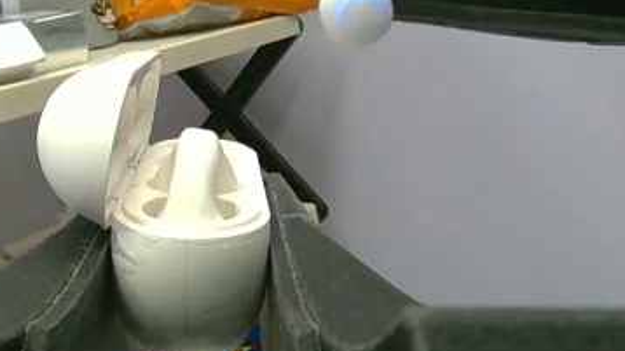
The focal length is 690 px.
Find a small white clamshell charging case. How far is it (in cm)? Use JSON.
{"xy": [182, 206], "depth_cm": 9.8}
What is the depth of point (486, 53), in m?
0.680
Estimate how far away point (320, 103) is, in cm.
77.3
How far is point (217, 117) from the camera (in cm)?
78.3
